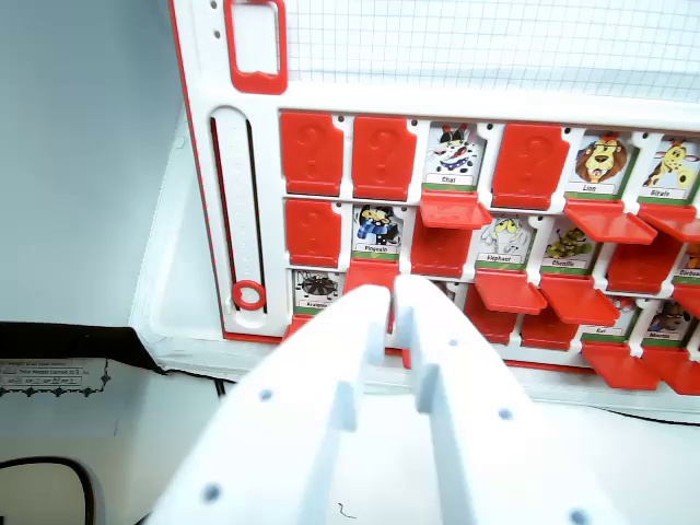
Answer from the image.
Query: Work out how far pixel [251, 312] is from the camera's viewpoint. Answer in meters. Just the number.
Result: 0.221
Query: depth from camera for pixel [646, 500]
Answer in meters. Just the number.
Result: 0.210
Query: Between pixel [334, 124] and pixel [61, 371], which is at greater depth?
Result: pixel [61, 371]
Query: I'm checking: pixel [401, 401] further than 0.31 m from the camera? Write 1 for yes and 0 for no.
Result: 0
